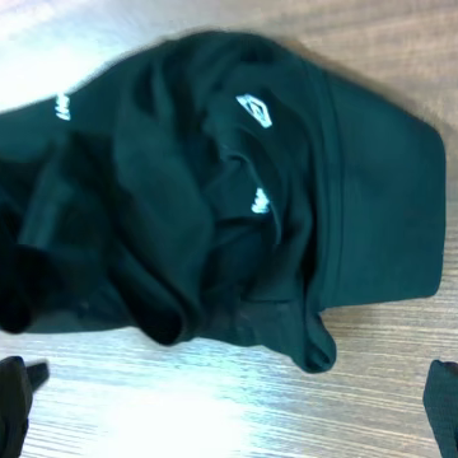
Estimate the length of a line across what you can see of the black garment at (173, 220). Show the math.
Actual size ≈ 18.7 cm
Edge pixels: (157, 342), (198, 35)
Apparent size = √((198 - 157)² + (342 - 35)²) = 310 px
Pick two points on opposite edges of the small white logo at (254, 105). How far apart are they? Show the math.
Actual size ≈ 2.0 cm
Edge pixels: (244, 95), (271, 123)
Apparent size = √((271 - 244)² + (123 - 95)²) = 39 px
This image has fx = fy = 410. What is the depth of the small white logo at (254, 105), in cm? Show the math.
Depth = focal length × actual size / apparent size = 410 × 2.0 / 39 = 21.0 cm
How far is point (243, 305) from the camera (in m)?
0.23
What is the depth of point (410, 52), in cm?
22.2
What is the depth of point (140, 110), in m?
0.22
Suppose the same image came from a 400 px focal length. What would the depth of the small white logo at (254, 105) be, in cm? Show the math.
Depth = focal length × actual size / apparent size = 400 × 2.0 / 39 = 20.5 cm
